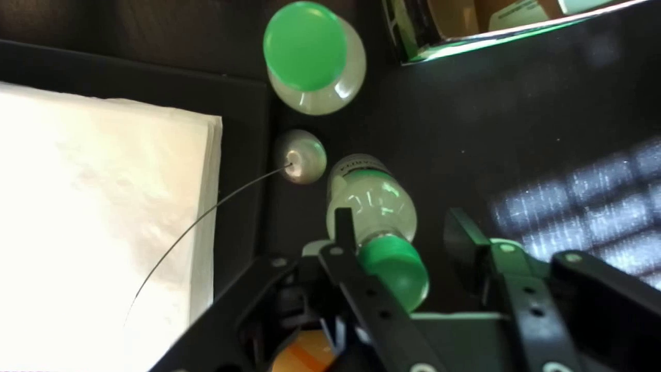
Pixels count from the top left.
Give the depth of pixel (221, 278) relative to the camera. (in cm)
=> About 27.0 centimetres
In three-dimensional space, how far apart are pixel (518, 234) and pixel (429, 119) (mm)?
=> About 119 millimetres
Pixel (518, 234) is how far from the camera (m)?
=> About 0.303 metres
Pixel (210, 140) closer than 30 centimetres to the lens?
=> Yes
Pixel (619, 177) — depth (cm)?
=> About 29.0 centimetres
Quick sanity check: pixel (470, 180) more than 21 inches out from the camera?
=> No
